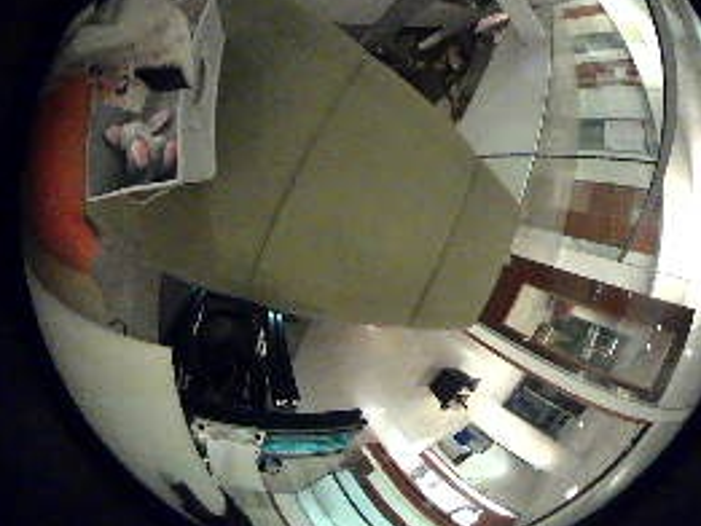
Q1. Distance from point column 449, row 87 to point column 441, row 309? (Unit: millimetres) Reply in plain English.
A1. The actual distance between point column 441, row 309 and point column 449, row 87 is close to 5557mm.

Q2. Between point column 495, row 76 and point column 487, row 122, how far is it? (Unit: millimetres) Reply in plain English.
A2. The estimated distance from point column 495, row 76 to point column 487, row 122 is 1573mm.

Q3. If you measured straight from point column 253, row 156 to point column 280, row 237 with a ruler, what would you get? (Unit: millimetres) Reply in plain English.
A3. The Euclidean distance from point column 253, row 156 to point column 280, row 237 measures 193mm.

Q4. What's the z-distance of point column 487, row 122 from the camera? (Unit: millimetres) Reply in plain English.
A4. From where the picture was taken, point column 487, row 122 is about 2260mm away.

Q5. Let me know whether point column 267, row 159 is farther from the camera than 200mm. Reply YES or NO.
A5. YES

Q6. Which has the lower depth value, point column 280, row 237 or point column 441, row 309? Reply in plain English.
A6. When point column 280, row 237 and point column 441, row 309 are compared by distance to the camera, the closer is point column 280, row 237.

Q7. Which sits closer to the camera, point column 495, row 76 or point column 449, row 87, in this frame? Reply in plain English.
A7. Comparing point column 495, row 76 with point column 449, row 87, the nearer to the camera is point column 495, row 76.

